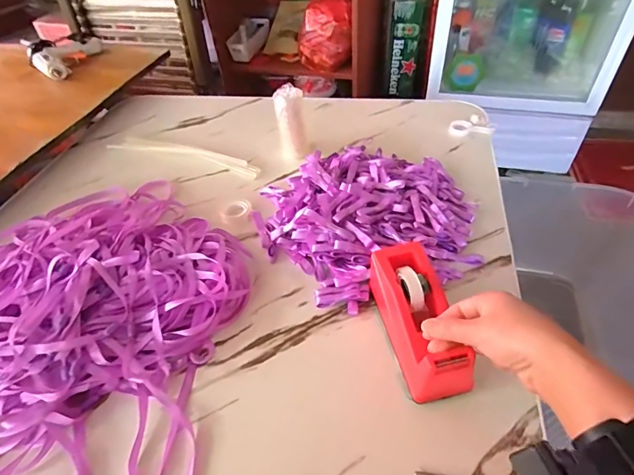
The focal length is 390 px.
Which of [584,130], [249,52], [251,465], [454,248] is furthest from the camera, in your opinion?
[249,52]

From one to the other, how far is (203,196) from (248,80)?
51.84 inches

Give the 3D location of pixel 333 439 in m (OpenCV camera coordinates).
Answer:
(0.016, 0.189, 0.362)

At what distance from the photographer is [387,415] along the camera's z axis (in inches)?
14.79

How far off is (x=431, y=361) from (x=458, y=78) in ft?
4.71

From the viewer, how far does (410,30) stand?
5.374 ft

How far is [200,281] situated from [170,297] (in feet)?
0.12

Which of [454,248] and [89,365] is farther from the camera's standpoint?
[454,248]

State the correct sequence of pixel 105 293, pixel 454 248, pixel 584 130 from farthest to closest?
pixel 584 130 → pixel 454 248 → pixel 105 293

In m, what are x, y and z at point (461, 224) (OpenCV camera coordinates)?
(0.193, -0.017, 0.516)

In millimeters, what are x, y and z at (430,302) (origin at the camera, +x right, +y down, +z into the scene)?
(113, 64, 382)

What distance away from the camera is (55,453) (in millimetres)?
370

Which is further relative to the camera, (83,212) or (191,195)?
(191,195)

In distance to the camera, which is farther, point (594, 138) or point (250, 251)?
point (594, 138)

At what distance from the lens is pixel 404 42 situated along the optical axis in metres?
1.68

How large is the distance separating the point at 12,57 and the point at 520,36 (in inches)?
88.62

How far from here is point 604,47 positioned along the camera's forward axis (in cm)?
132.9

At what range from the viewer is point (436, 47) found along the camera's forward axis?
145.5 centimetres

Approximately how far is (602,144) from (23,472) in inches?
91.05

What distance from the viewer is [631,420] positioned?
218mm

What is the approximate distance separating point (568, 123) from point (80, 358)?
5.611 feet

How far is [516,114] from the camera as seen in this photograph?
1.51m

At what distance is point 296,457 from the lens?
0.35 m
